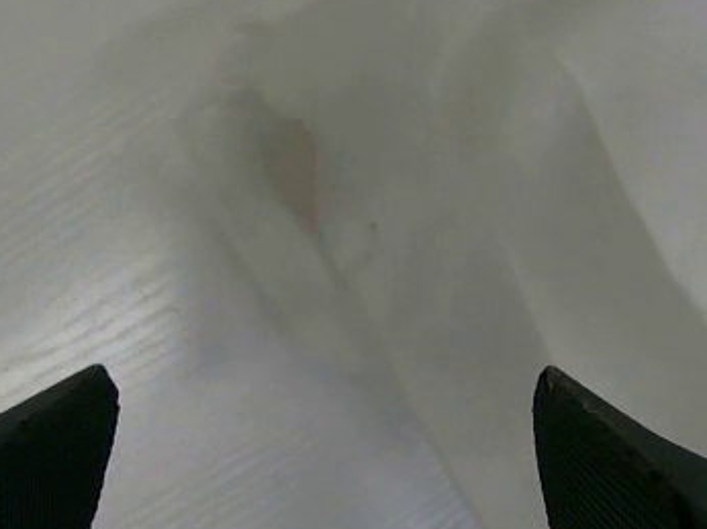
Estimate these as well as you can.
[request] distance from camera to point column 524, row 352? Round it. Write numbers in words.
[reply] Twenty-seven centimetres.
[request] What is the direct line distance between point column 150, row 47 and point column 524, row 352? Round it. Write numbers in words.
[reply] Sixteen centimetres.
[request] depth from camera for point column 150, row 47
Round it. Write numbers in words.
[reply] Twenty-six centimetres.
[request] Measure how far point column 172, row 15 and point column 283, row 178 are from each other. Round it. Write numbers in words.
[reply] Six centimetres.
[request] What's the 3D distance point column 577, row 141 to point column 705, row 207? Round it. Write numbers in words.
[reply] Four centimetres.
